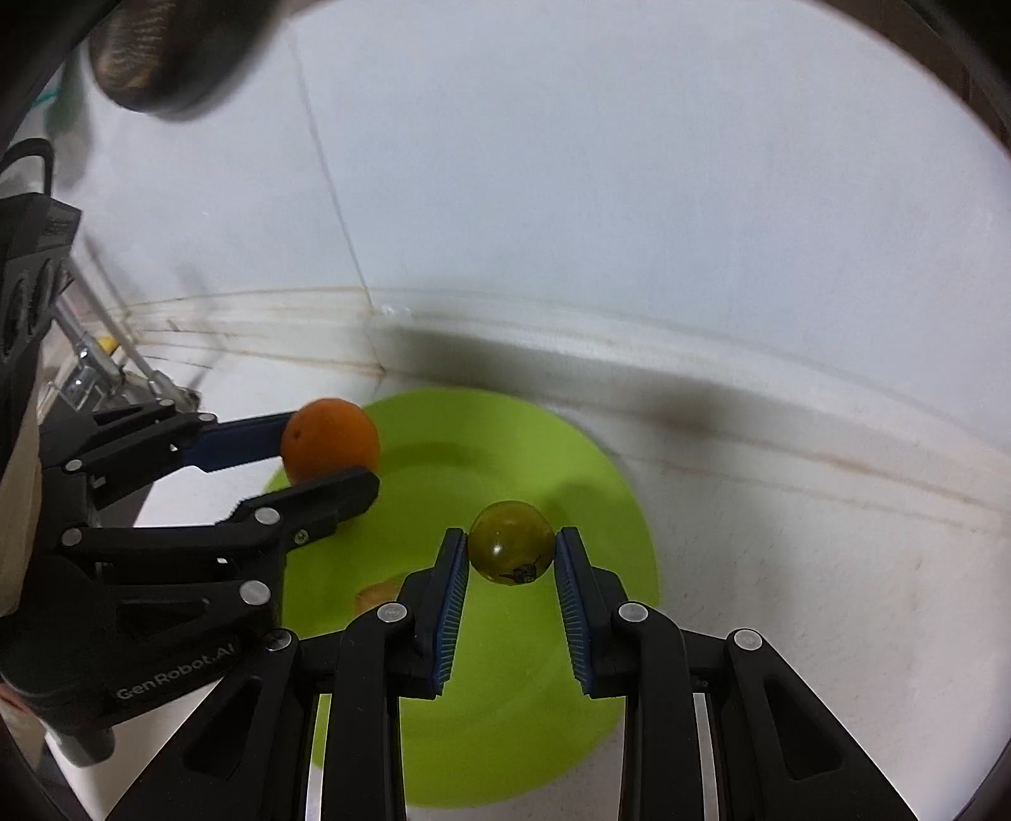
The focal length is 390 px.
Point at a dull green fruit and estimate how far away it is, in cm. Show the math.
Location: (510, 542)
Edges: (467, 542), (554, 542)
Size in pixels = 554 - 467 = 87 px
Actual size ~ 2.5 cm
Distance from the camera = focal length * actual size / size in pixels = 390 * 2.5 / 87 = 11.2 cm
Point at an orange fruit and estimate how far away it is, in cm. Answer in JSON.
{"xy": [328, 437], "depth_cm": 13.1}
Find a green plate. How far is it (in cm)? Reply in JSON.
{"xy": [510, 722], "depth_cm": 13.3}
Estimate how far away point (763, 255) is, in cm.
13.7
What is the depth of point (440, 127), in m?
0.132
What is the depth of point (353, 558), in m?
0.187
